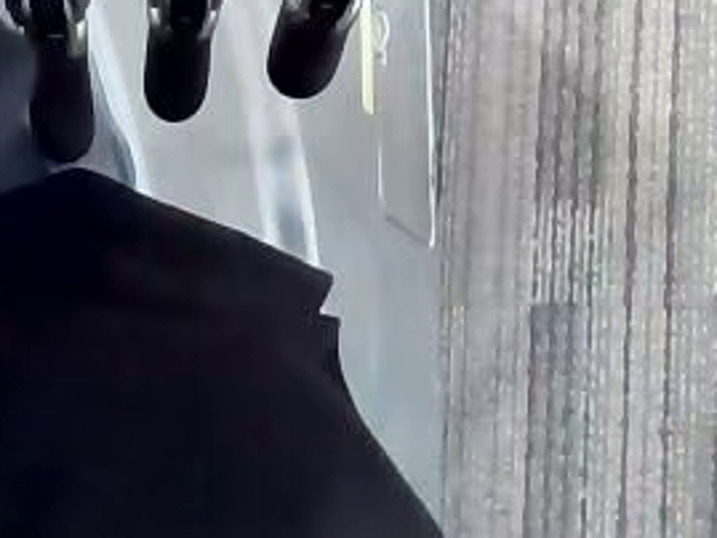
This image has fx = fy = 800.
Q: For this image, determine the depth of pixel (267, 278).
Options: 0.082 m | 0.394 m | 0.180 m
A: 0.180 m
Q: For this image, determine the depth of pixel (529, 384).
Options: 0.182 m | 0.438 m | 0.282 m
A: 0.438 m
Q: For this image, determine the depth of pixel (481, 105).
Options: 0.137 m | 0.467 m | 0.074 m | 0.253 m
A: 0.467 m
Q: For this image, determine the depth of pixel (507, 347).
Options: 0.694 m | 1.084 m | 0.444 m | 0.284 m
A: 0.444 m
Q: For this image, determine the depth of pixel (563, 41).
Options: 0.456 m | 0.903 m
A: 0.456 m
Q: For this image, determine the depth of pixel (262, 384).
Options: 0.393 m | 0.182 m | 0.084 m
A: 0.182 m
